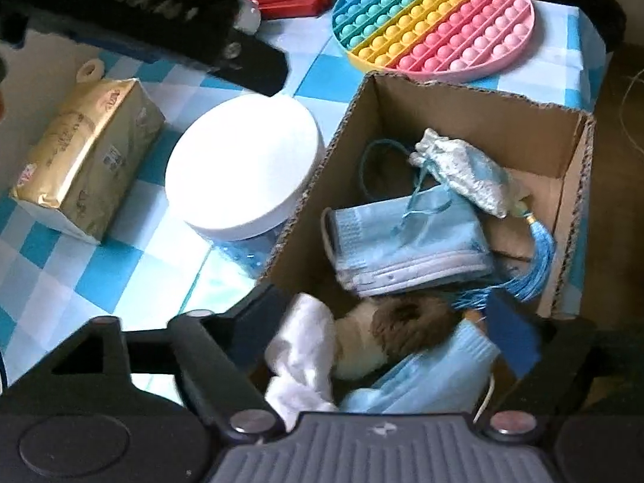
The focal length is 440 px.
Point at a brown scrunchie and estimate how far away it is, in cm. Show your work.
Pixel: (407, 324)
Opposite edges: (373, 337), (450, 307)
Span in pixels = sqrt((450 - 373)^2 + (337 - 307)^2) = 83 px
Actual span ≈ 4.1 cm
Depth = focal length * actual span / span in pixels = 440 * 4.1 / 83 = 21.7 cm
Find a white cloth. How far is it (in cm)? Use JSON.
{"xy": [299, 356], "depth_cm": 18.8}
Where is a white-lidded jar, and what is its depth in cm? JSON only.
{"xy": [240, 168], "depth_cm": 23.2}
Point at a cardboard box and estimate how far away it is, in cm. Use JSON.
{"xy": [75, 177], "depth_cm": 26.7}
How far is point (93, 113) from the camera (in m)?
0.299
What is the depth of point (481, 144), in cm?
27.2
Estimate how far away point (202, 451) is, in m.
0.051
